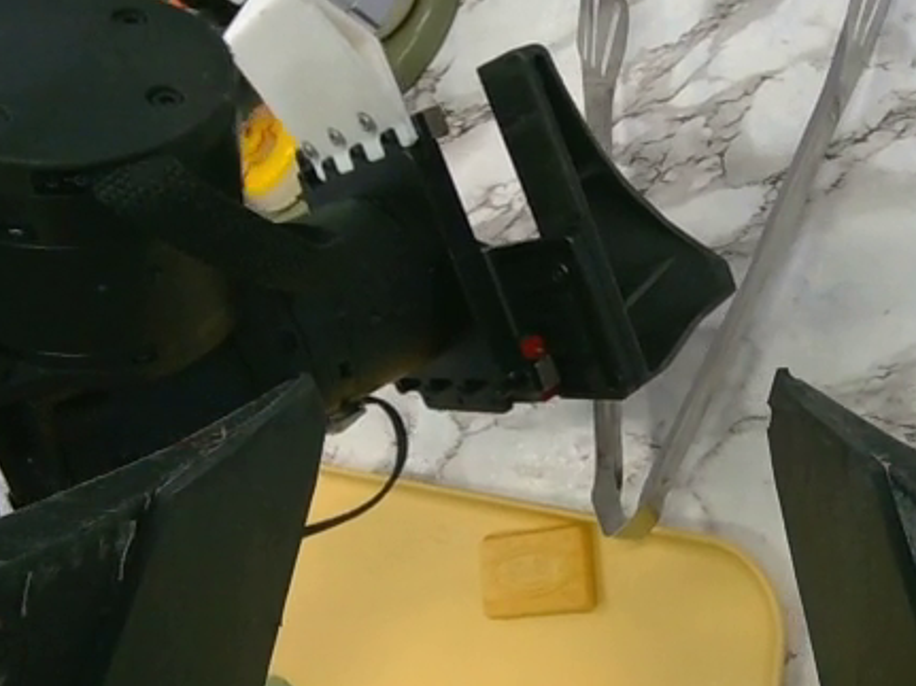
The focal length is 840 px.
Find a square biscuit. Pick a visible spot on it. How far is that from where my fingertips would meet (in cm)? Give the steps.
Where the fingertips would meet: at (543, 404), depth: about 14.9 cm
Square biscuit: at (540, 572), depth: about 36.4 cm
Forward = object depth - fingertip depth = 36.4 - 14.9 = 21.5 cm
Right of the fingertips: about -1.0 cm
Down from the fingertips: about 10.2 cm
Straight-line distance = sqrt(forward^2 + right^2 + down^2) = sqrt(21.5^2 + (-1.0)^2 + 10.2^2) = 23.8 cm
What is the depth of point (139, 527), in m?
0.09
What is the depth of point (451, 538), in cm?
40.2
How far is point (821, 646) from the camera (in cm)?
12.0
